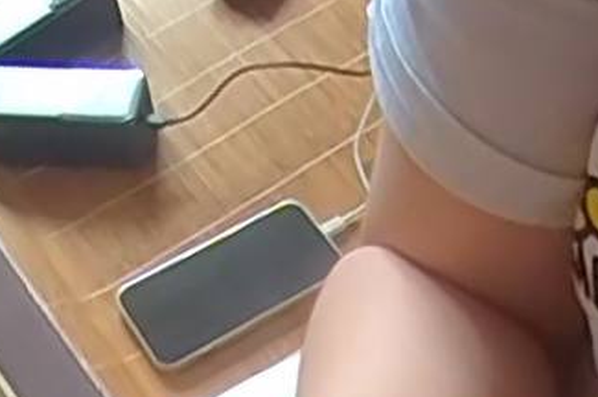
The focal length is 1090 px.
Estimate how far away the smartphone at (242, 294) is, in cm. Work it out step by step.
Opposite edges: (134, 336), (324, 232)
Actual span across the line of sight ~ 14.8 cm
Span in the image = sqrt((324 - 134)**2 + (336 - 232)**2) = 217 px
Distance = focal length * actual span / span in the image = 1090 * 14.8 / 217 = 74.3 cm
